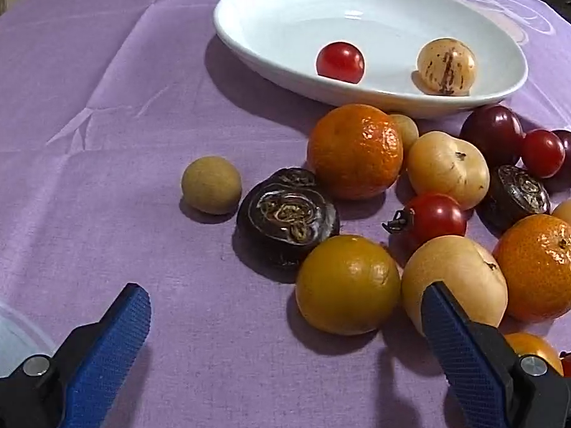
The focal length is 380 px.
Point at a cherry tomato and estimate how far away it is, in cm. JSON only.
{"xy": [339, 61], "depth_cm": 23.0}
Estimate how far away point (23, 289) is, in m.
0.14
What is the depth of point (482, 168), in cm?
17.3
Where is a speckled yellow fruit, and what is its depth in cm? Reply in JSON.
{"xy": [445, 66], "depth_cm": 23.3}
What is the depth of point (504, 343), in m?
0.08
